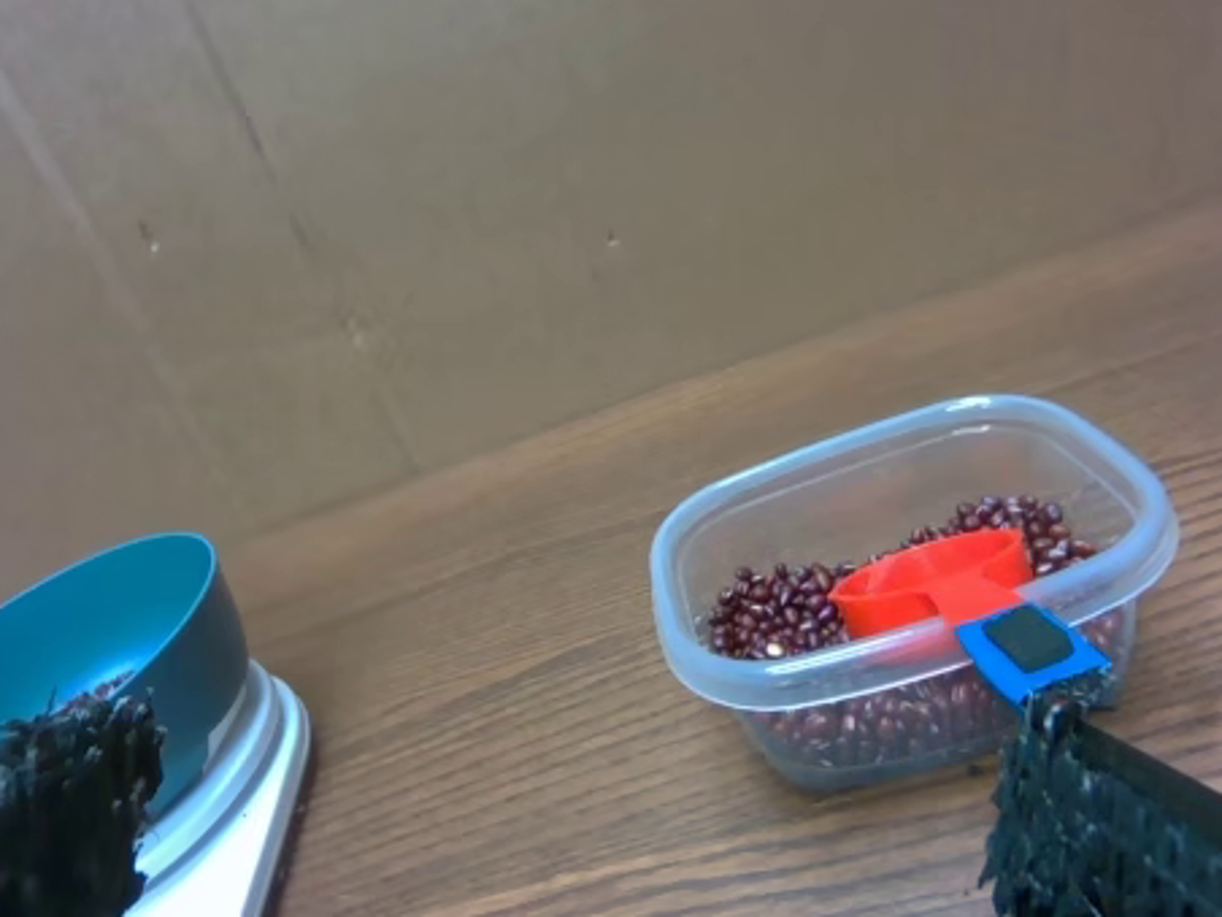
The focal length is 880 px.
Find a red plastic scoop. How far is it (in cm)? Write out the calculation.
Location: (955, 577)
Edges: (841, 613), (1028, 559)
Size in the image = sqrt((1028 - 841)^2 + (613 - 559)^2) = 195 px
Real size: about 6.2 cm
Depth = focal length * real size / size in the image = 880 * 6.2 / 195 = 28.0 cm
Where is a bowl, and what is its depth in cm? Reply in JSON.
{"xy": [133, 615], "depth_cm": 44.1}
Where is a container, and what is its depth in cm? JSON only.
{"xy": [877, 710], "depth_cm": 25.6}
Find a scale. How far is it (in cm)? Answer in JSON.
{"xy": [209, 858], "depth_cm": 33.8}
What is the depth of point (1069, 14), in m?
0.53
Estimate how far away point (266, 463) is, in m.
0.65
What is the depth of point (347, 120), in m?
0.55
